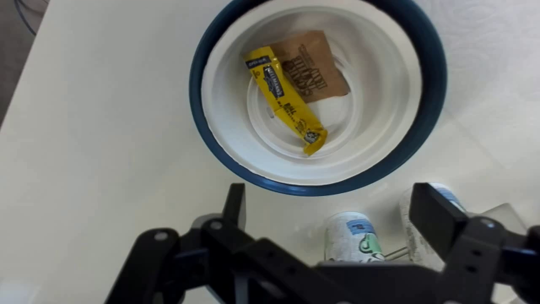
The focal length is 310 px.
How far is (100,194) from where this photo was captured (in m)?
0.39

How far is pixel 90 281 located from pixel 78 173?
0.29 m

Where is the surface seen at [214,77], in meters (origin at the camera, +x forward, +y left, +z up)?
(0.214, 0.039, 0.053)

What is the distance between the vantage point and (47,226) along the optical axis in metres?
0.45

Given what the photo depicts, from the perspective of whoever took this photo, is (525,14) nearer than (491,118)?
Yes

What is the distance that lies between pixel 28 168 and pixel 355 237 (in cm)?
39.5

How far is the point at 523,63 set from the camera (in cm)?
25.4

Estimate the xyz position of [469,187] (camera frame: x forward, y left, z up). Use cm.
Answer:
(34.7, -22.2, -3.8)

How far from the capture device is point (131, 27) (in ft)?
0.84

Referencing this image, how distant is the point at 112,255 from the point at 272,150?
374 millimetres

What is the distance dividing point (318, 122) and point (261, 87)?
57 millimetres

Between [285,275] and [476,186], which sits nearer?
[285,275]

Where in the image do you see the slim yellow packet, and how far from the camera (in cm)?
[288, 102], 24.2 cm

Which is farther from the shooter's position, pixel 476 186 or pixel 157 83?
pixel 476 186

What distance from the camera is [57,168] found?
1.209ft

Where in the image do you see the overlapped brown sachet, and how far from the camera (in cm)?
(317, 68), 22.8 cm

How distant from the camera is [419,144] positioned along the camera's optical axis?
0.773ft

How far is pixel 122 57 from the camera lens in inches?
10.77

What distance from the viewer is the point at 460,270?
0.274ft
